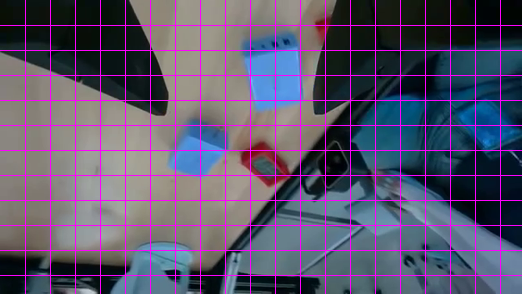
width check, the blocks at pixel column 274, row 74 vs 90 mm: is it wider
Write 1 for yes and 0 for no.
0
